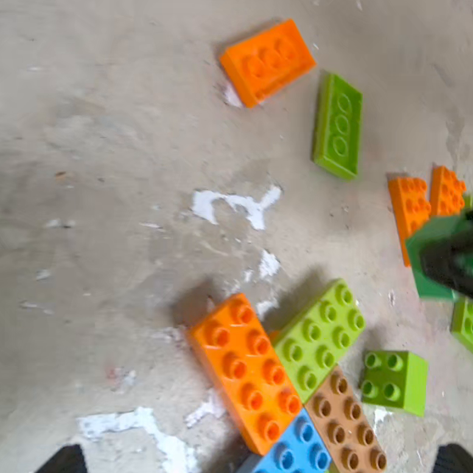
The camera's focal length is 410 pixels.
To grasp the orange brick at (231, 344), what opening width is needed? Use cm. 3.2 cm
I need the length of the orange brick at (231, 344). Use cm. 6.3 cm
